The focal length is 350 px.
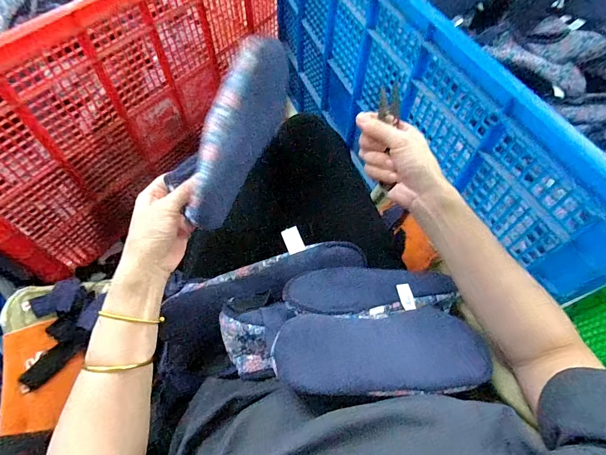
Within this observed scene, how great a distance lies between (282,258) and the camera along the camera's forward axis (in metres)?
0.44

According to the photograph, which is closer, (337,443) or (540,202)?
(337,443)

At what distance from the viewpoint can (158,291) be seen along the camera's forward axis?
36.2cm

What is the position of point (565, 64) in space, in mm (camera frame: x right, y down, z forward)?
(593, -368, 769)

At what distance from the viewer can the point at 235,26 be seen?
976mm

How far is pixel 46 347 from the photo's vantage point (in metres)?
0.44

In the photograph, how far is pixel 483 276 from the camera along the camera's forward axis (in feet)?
1.20

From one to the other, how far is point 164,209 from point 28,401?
11.42 inches

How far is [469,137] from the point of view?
48.2cm

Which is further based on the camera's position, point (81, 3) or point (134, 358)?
point (81, 3)

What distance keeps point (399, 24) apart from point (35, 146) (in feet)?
2.28

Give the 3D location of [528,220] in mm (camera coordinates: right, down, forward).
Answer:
(288, -9, 437)

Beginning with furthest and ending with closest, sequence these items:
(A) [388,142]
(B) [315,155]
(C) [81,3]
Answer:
(C) [81,3], (B) [315,155], (A) [388,142]

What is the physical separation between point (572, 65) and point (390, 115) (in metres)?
0.67

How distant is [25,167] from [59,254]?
244 mm

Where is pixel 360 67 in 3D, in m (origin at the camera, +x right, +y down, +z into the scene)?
(0.113, -0.313, 0.683)

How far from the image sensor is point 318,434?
24.5 cm

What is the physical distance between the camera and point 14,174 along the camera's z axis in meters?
0.68

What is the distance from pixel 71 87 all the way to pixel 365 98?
56.8cm

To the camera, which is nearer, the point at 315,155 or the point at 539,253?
the point at 539,253

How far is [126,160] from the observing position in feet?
2.89

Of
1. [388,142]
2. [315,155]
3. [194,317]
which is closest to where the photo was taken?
[388,142]

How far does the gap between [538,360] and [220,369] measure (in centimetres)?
34.1
